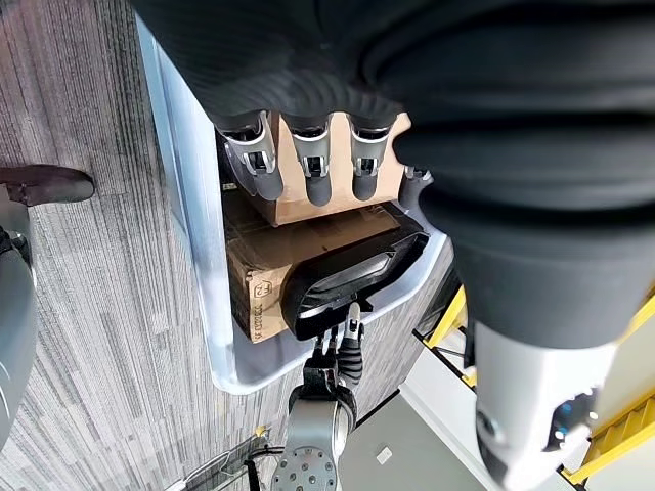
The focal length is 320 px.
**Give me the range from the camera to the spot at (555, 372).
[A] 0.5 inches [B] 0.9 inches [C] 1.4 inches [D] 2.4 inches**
[D] 2.4 inches

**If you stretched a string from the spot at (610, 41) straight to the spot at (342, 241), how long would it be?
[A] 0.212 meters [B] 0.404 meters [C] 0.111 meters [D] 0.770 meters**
[B] 0.404 meters

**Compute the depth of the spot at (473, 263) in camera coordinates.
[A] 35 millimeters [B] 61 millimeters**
[B] 61 millimeters

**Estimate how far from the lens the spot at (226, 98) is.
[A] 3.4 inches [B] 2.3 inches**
[A] 3.4 inches

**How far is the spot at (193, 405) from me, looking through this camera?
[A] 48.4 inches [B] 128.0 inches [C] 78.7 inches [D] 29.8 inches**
[A] 48.4 inches

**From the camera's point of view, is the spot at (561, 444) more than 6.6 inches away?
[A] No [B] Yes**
[A] No

